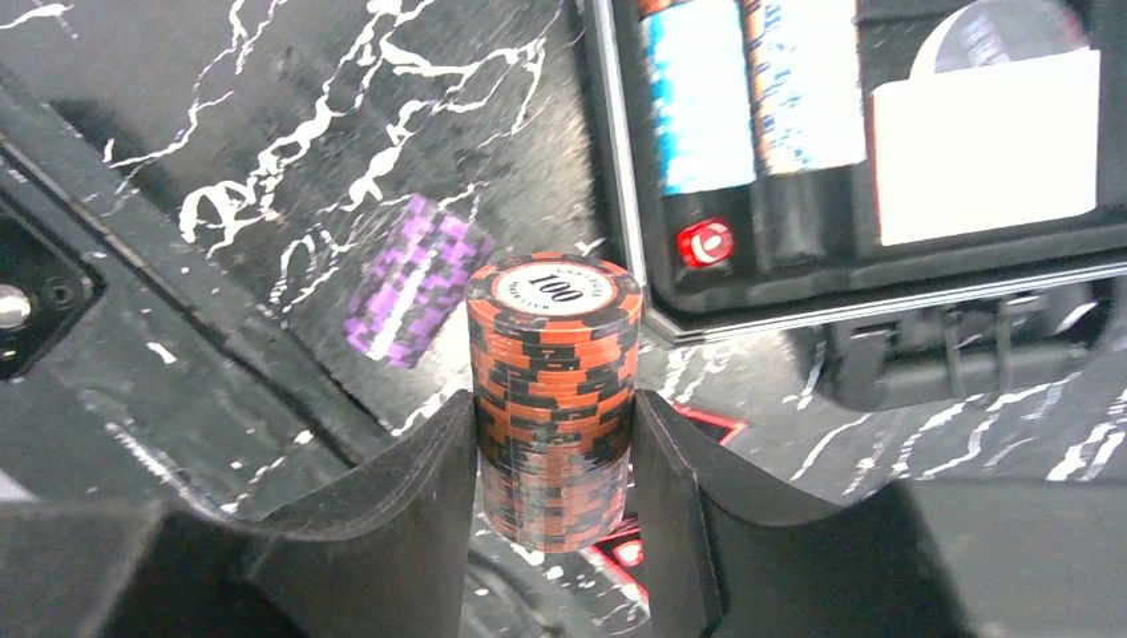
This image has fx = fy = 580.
Question: Give me the width of the purple chip roll at <404, 302>, please. (in centimeters) Answer in JSON.
Answer: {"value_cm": 4}

Question: Please estimate the real-world length of the purple chip roll at <404, 302>, taking its longest visible dimension. (in centimeters) Answer in JSON.
Answer: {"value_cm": 7}

Question: Tell me how far into the scene the black case at <925, 285> sits, measured from the camera. (in centimeters) Answer in JSON.
Answer: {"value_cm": 23}

